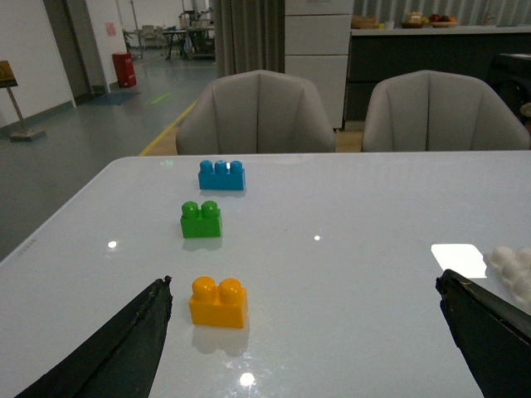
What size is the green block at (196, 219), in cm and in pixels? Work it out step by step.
Actual size ≈ 6.4 cm
Endpoints: (181, 220), (220, 218)
Size in the image = √((220 - 181)² + (220 - 218)²) = 39 px
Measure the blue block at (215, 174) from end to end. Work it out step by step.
Actual size ≈ 9.6 cm
Endpoints: (198, 174), (244, 175)
Size in the image = √((244 - 198)² + (175 - 174)²) = 46 px
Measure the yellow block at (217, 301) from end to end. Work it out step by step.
Actual size ≈ 6.5 cm
Endpoints: (190, 299), (246, 304)
Size in the image = √((246 - 190)² + (304 - 299)²) = 56 px
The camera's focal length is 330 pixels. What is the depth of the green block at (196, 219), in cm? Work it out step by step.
Distance from the camera = focal length · actual size / size in the image = 330 · 6.4 / 39 = 54.2 cm
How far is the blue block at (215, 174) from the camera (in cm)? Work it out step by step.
Distance from the camera = focal length · actual size / size in the image = 330 · 9.6 / 46 = 68.9 cm
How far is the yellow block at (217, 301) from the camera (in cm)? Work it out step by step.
Distance from the camera = focal length · actual size / size in the image = 330 · 6.5 / 56 = 38.3 cm
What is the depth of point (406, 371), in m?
0.345
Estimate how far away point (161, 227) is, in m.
0.592
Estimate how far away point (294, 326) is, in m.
0.398
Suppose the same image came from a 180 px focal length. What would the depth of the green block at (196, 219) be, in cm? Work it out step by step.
Distance from the camera = focal length · actual size / size in the image = 180 · 6.4 / 39 = 29.5 cm
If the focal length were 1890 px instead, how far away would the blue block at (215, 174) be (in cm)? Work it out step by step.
Distance from the camera = focal length · actual size / size in the image = 1890 · 9.6 / 46 = 394.4 cm
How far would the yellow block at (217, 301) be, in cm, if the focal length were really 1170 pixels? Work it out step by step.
Distance from the camera = focal length · actual size / size in the image = 1170 · 6.5 / 56 = 135.8 cm
